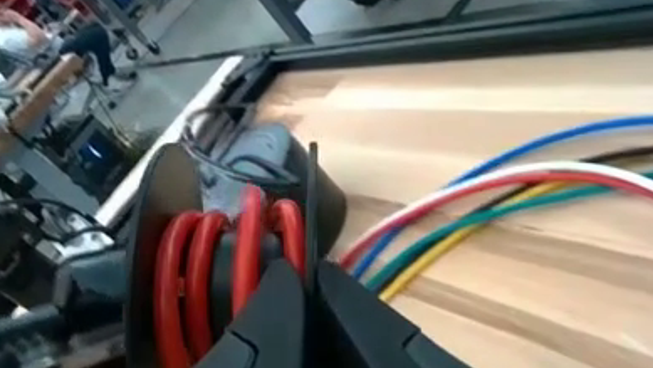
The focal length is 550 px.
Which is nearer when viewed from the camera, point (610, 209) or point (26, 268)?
point (610, 209)

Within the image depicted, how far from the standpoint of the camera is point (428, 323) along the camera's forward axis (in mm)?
305

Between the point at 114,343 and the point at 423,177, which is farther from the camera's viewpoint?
the point at 423,177

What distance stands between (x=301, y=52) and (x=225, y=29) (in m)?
3.460

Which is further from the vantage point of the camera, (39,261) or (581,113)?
(39,261)

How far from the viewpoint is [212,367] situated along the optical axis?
62 millimetres

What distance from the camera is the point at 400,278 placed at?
1.090 ft

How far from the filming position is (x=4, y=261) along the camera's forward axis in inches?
19.44

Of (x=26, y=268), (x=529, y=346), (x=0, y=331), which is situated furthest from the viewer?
(x=26, y=268)

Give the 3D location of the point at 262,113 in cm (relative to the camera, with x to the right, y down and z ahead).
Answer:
(-7.4, -8.0, 61.4)

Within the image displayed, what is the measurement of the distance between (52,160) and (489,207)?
2.166m

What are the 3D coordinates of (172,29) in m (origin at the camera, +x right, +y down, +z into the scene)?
(-1.440, -1.438, 4.931)

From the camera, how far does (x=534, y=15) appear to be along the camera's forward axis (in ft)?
1.319

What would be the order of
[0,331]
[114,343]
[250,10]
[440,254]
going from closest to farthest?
[0,331] → [114,343] → [440,254] → [250,10]

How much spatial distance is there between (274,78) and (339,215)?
30.8cm

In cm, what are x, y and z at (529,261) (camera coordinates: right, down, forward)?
(10.4, 4.0, 29.6)

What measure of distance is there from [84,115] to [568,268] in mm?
2511

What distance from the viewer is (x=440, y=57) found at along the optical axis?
1.535ft

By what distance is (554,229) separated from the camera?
300 mm

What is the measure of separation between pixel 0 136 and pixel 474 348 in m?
1.894

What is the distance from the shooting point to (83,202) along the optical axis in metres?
2.051

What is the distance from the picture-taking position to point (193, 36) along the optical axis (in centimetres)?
429.1

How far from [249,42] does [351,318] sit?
3444 millimetres
